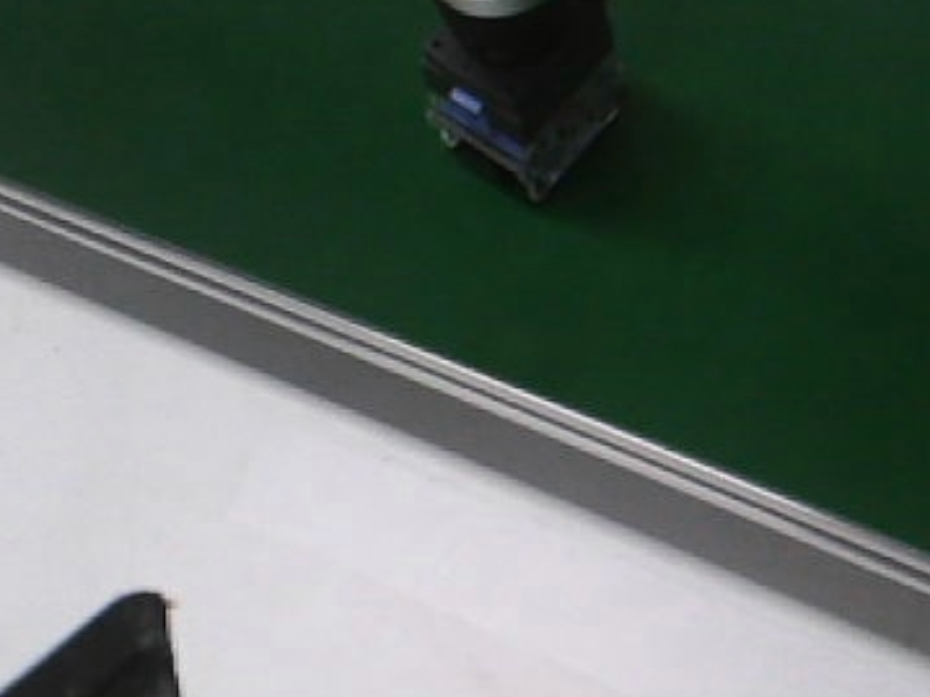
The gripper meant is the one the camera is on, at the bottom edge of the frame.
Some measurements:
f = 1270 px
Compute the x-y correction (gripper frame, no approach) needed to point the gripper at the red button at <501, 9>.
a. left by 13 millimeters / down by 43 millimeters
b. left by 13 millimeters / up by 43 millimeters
b
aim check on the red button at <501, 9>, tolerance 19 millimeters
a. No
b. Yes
a
